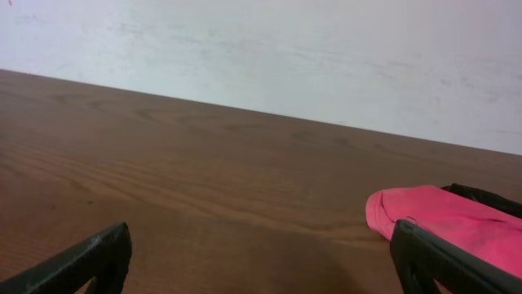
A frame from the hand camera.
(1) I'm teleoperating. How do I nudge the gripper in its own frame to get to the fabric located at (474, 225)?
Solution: 0.255 m right, 0.144 m down and 0.173 m forward
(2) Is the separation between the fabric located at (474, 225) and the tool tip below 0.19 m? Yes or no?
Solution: no
